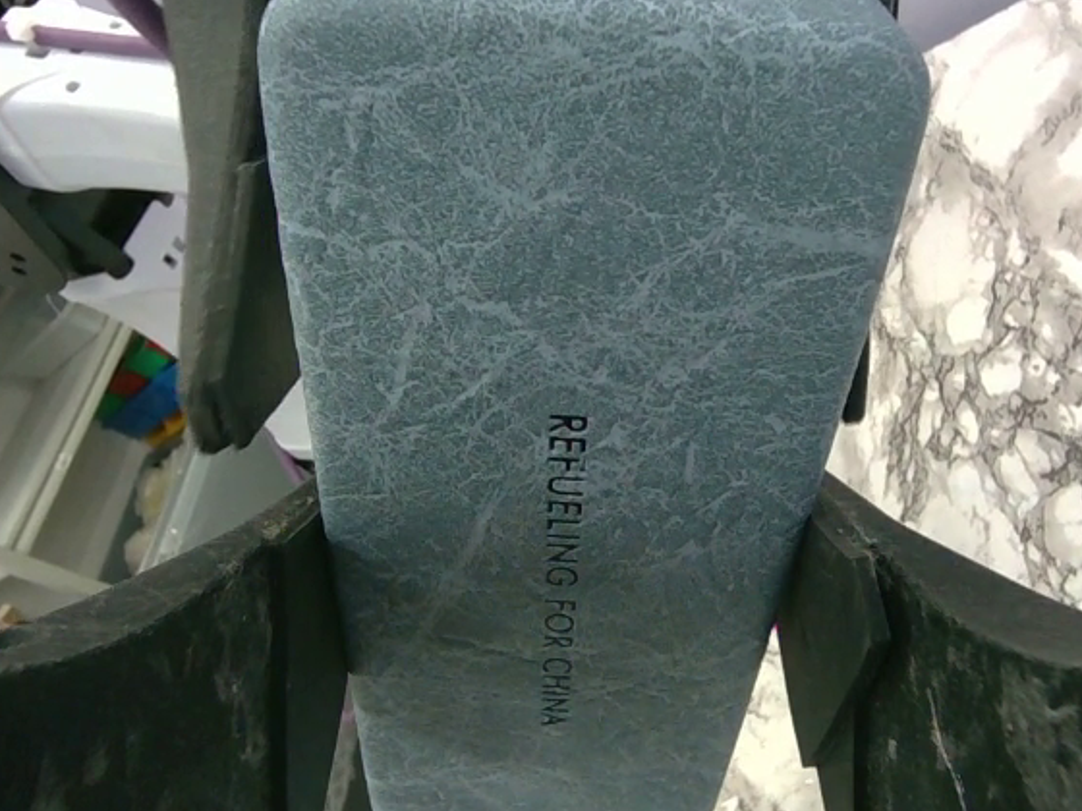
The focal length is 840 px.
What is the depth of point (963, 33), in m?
0.602
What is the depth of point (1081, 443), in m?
0.405
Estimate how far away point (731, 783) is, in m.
0.424
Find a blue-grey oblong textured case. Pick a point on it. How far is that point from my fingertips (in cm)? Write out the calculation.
Where the fingertips would meet: at (572, 471), depth ≈ 14.9 cm
Blue-grey oblong textured case: at (596, 126), depth ≈ 8.0 cm
Ahead = object depth - fingertip depth = 8.0 - 14.9 = -6.9 cm
Right of the fingertips ≈ 0.5 cm
Down from the fingertips ≈ -4.1 cm
Distance = √(ahead² + right² + down²) = √((-6.9)² + 0.5² + (-4.1)²) = 8.0 cm
